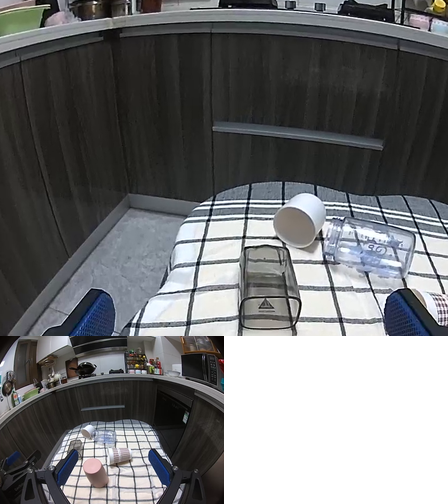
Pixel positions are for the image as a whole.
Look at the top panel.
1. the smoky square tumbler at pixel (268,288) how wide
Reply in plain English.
Around 74 mm, I'd say.
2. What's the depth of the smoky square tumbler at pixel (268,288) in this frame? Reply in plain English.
408 mm or so.
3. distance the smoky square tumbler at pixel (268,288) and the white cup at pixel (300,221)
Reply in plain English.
It comes to 109 mm.
